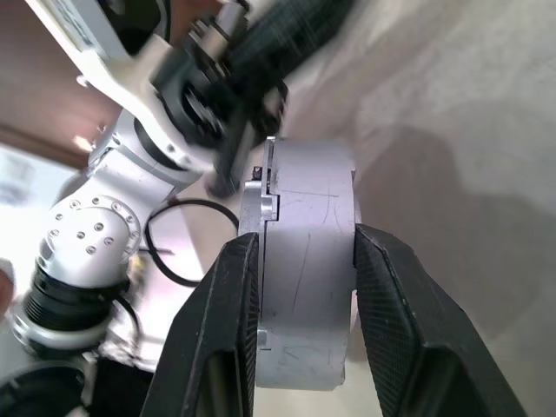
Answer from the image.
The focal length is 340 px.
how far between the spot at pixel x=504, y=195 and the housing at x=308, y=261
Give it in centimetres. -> About 7.2 centimetres.
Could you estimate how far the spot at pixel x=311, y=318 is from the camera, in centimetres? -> Roughly 9.7 centimetres.
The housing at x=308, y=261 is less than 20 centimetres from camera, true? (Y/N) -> Y.
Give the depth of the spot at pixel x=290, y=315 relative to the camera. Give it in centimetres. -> Roughly 9.6 centimetres.
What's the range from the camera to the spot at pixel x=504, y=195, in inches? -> Its depth is about 4.5 inches.
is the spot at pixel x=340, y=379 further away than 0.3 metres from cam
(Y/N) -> N.
